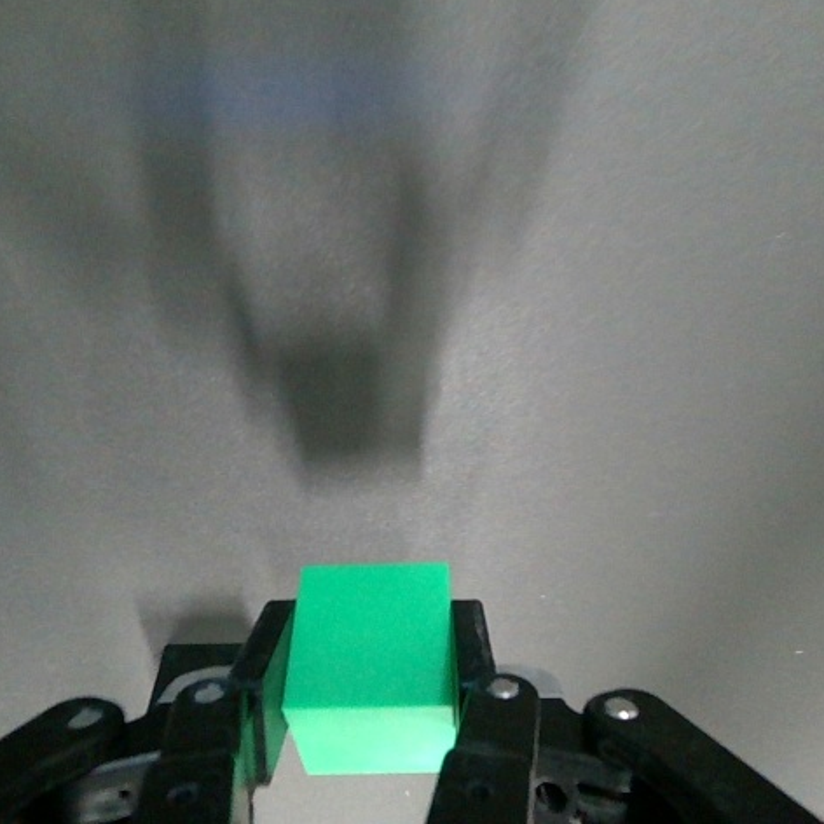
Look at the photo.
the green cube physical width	3 cm
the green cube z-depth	13 cm
